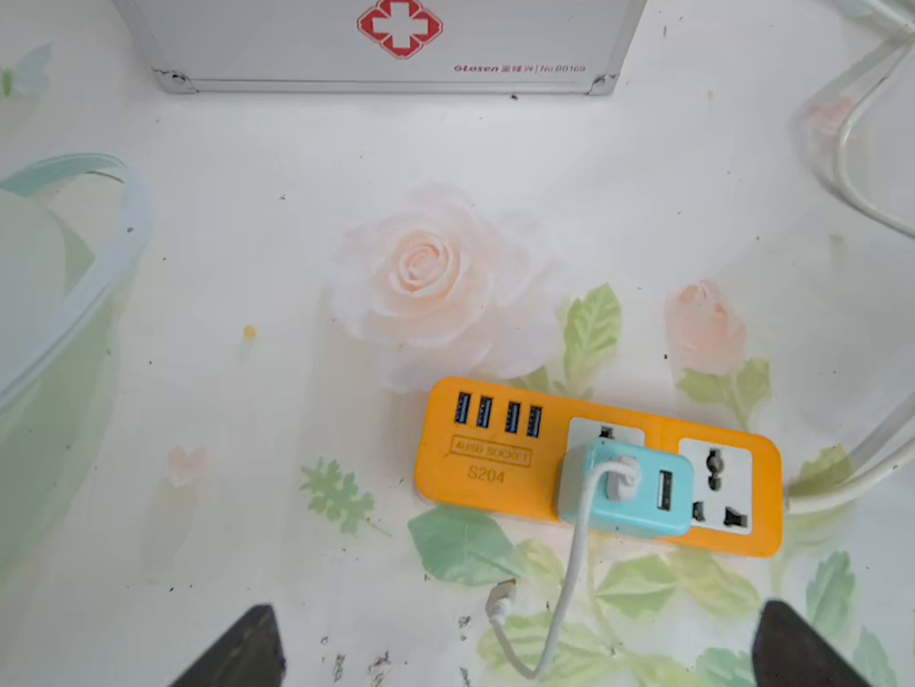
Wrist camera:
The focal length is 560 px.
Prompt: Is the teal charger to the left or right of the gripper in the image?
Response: Right.

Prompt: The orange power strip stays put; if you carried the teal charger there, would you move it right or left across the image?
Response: Left.

